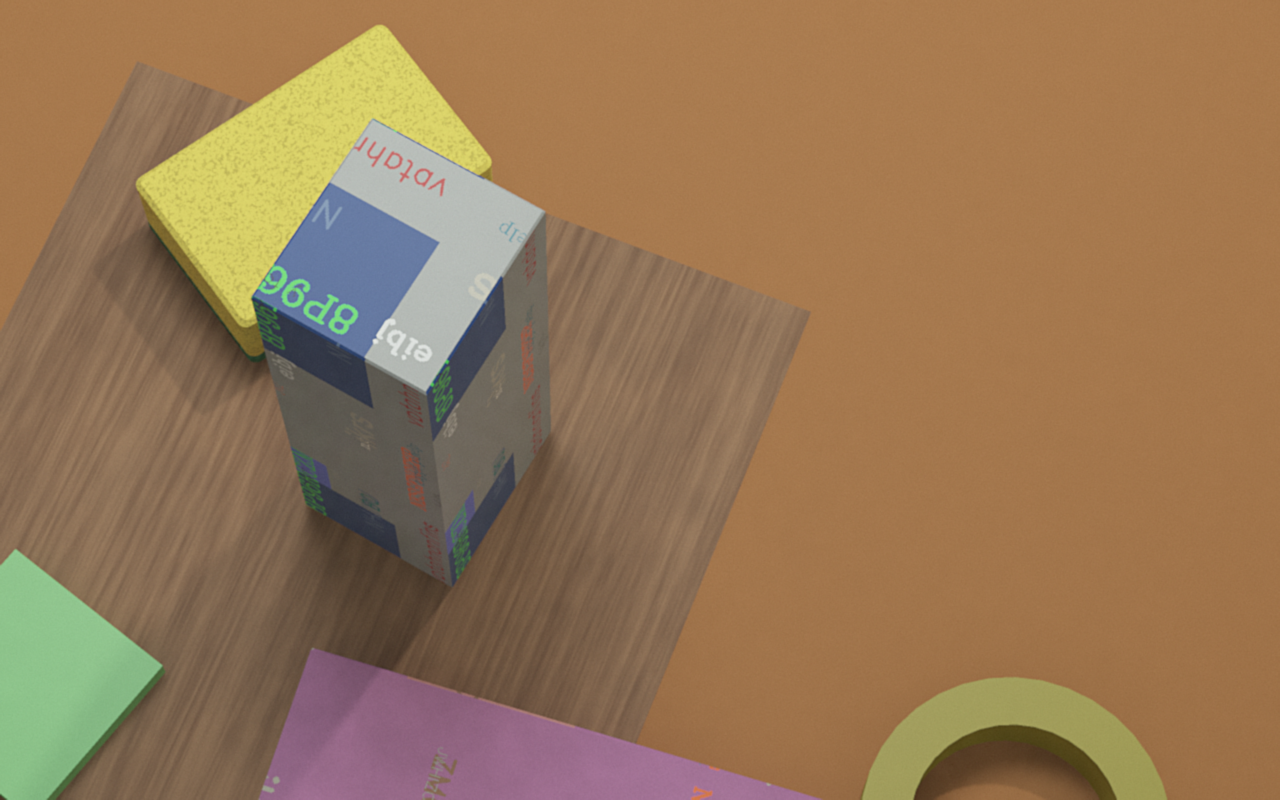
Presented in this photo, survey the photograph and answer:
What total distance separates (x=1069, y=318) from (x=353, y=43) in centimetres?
29.4

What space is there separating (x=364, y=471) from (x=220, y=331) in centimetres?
13.8

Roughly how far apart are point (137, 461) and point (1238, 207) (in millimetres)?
437

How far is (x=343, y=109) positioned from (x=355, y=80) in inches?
0.51

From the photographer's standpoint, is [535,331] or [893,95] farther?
[893,95]

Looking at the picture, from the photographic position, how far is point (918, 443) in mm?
1157

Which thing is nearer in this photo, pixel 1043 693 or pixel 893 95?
pixel 1043 693

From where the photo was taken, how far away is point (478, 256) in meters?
0.956

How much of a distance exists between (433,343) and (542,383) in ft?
0.500

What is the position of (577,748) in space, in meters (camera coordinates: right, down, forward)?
(-0.022, 0.125, 1.097)

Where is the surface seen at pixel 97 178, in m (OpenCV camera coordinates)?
(-0.211, -0.086, 1.189)

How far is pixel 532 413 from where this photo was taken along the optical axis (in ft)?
3.629

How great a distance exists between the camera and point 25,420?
1.154m

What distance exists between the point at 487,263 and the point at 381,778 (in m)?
0.228

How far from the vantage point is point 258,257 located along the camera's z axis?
3.725 feet

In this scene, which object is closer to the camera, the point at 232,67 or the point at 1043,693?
the point at 1043,693

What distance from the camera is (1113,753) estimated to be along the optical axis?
1092mm

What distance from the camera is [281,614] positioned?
3.705ft

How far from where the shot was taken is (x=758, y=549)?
1.142m

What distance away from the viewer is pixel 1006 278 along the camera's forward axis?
1182 mm

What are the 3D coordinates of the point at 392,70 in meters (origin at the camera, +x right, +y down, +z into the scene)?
(-0.094, -0.125, 1.163)
